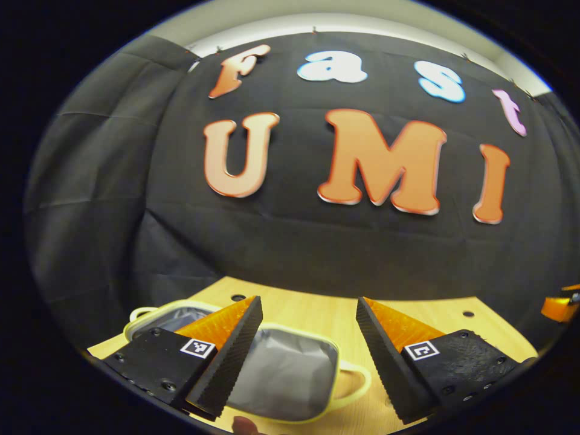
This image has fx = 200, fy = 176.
does the spot at column 445, row 185 sit further than 20 cm away from the lens
[A] No
[B] Yes
-> [B] Yes
Check which of the spot at column 286, row 128 and the spot at column 327, row 281 is farther from the camera.
[A] the spot at column 327, row 281
[B] the spot at column 286, row 128
-> [A] the spot at column 327, row 281
Looking at this photo, what's the depth of the spot at column 351, row 268?
[A] 18.7 cm
[B] 33.6 cm
[C] 60.4 cm
[D] 108.6 cm
-> [C] 60.4 cm
